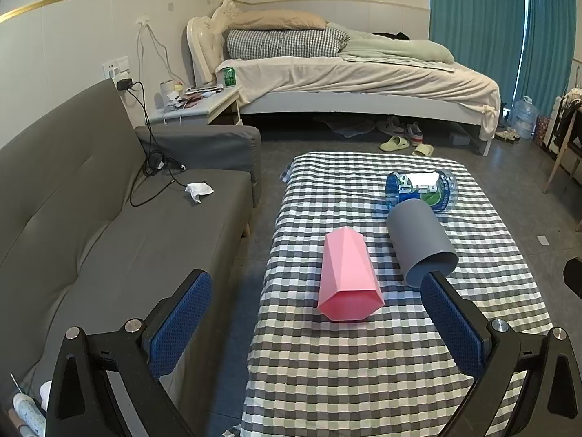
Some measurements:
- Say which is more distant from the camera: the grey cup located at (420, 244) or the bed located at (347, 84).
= bed
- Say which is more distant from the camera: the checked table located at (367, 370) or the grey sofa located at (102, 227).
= grey sofa
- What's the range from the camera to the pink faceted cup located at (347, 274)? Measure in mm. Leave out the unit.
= 243
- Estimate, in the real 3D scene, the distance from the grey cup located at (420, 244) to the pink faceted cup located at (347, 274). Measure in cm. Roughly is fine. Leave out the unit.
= 10
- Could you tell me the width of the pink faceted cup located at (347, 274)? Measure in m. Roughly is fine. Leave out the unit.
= 0.06
